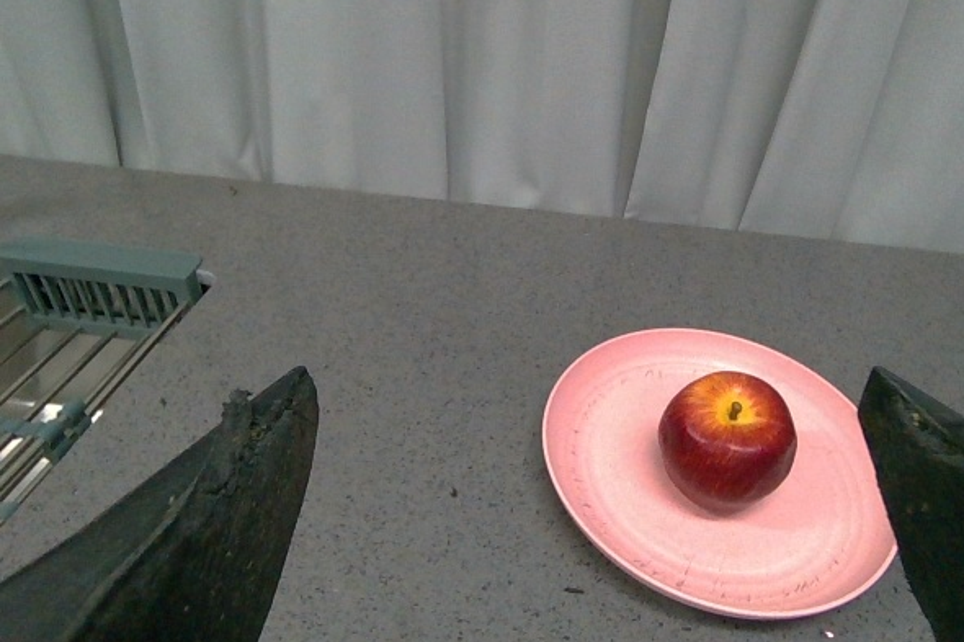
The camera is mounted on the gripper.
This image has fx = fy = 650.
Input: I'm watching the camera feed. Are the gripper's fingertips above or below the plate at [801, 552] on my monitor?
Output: above
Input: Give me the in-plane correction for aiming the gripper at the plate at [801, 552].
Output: right by 6.2 inches, then down by 10.8 inches
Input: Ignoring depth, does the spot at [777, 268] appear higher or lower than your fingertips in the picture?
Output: higher
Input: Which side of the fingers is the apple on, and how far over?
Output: right by 4.3 inches
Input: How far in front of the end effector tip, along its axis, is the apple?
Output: 7.7 inches
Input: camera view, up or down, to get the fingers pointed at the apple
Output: down
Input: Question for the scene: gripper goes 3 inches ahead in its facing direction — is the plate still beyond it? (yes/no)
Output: yes
